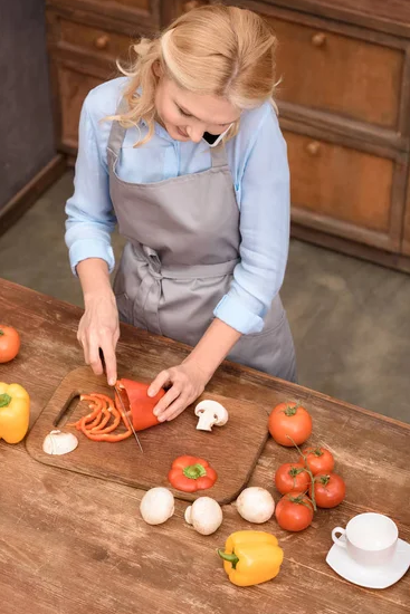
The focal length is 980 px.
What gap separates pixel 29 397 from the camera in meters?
2.07

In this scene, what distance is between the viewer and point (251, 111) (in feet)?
6.66

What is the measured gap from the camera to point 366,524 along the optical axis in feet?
5.77

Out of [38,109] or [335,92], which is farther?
[38,109]

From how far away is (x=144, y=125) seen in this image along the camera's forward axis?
2.10 metres

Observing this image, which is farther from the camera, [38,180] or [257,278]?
[38,180]

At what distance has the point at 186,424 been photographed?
202cm

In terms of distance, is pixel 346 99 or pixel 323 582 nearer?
pixel 323 582

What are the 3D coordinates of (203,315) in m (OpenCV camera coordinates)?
(0.00, 0.02, 2.40)

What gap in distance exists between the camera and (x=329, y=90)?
141 inches

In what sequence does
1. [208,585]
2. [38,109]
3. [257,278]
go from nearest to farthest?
[208,585] < [257,278] < [38,109]

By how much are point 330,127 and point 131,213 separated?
64.7 inches

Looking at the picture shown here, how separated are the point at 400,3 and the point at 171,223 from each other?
1.59 metres

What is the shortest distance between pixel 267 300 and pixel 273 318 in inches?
11.4

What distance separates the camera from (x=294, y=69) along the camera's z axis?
3.57 meters

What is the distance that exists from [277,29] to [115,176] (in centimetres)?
158

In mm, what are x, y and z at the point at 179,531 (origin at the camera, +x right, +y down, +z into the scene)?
(-48, 420, 1826)

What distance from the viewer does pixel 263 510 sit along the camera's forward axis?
182cm

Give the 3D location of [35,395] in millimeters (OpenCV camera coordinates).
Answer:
(-361, 189, 2078)

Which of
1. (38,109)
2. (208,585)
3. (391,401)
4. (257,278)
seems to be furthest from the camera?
(38,109)

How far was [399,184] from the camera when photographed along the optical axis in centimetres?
368

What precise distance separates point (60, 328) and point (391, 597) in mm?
956

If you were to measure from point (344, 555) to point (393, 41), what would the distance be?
6.81ft
